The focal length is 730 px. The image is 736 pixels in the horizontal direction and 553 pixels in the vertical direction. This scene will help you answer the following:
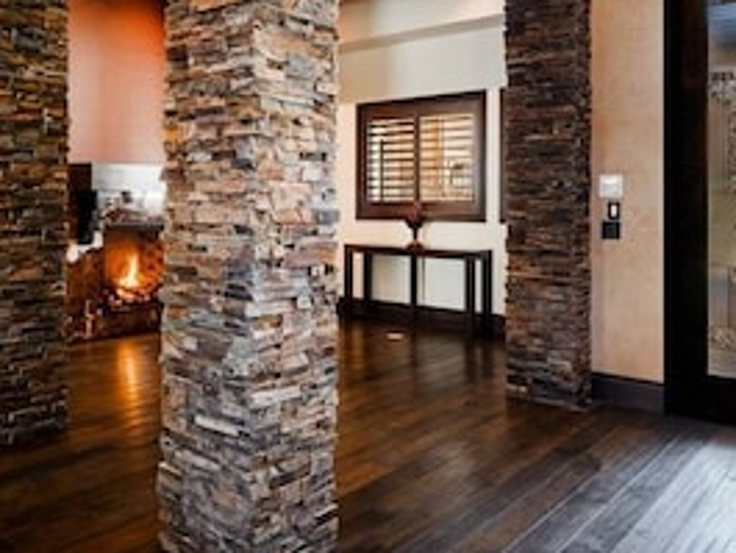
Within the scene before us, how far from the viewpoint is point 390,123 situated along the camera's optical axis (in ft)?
24.7

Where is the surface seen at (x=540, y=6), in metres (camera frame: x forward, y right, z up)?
(4.51, 1.05, 1.69)

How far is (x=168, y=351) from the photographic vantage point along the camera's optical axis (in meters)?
2.66

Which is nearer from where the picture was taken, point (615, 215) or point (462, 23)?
point (615, 215)

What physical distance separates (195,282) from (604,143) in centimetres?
309

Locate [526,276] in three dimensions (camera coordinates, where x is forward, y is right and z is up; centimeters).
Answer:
(473, 97, 3)

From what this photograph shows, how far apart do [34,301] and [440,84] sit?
4.65 metres

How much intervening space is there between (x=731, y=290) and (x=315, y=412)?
2842 mm

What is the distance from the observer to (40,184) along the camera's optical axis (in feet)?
12.0

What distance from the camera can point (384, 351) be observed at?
6.07m

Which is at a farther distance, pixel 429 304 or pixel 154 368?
pixel 429 304

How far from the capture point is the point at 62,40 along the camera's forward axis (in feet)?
12.0

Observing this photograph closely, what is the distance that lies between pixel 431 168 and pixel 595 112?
2742mm

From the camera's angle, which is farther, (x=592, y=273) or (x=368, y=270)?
(x=368, y=270)

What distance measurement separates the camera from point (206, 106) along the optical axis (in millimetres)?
2422

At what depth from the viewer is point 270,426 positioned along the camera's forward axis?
2460 millimetres

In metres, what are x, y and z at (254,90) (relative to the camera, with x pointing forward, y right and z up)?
(2.30, -0.38, 0.61)

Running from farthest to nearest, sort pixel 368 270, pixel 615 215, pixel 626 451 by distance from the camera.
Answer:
pixel 368 270, pixel 615 215, pixel 626 451

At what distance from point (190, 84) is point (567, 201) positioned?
2.78 m

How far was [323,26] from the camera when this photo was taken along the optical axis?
2532 mm

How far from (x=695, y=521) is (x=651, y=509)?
0.53 ft

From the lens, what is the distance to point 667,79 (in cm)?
438

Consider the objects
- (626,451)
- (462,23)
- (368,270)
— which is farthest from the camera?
(368,270)
